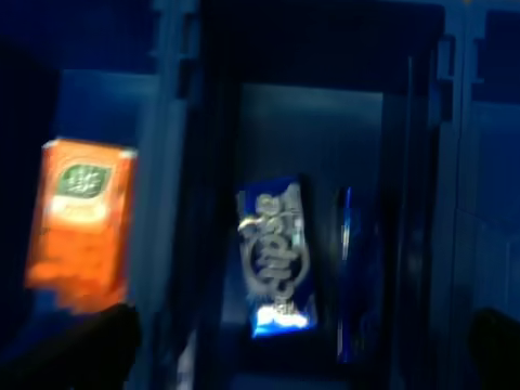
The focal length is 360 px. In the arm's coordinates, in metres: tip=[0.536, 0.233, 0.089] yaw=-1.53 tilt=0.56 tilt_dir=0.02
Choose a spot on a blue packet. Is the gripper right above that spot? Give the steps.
Blue packet: at (276, 264)
Going straight down, the gripper lands at: (306, 271)
Error right in the picture ~ -0.015 m
Error up in the picture ~ 0.003 m
Picture right, in the arm's axes = (cos(yaw), sin(yaw)) = (cos(-1.53), sin(-1.53)) = (0.041, -0.999)
Picture up, in the arm's axes = (-sin(yaw), cos(yaw)) = (0.999, 0.041)
Move = error right * picture right + error up * picture up = -0.015 * (0.041, -0.999) + 0.003 * (0.999, 0.041) = (0.002, 0.015) m
Target = tip + move = (0.536, 0.233) + (0.002, 0.015) = (0.538, 0.248) m
Distance to move = sqrt(0.002**2 + 0.015**2) = 0.015 m
Lined up (within 0.02 m)? 0.015 < 0.02, so yes
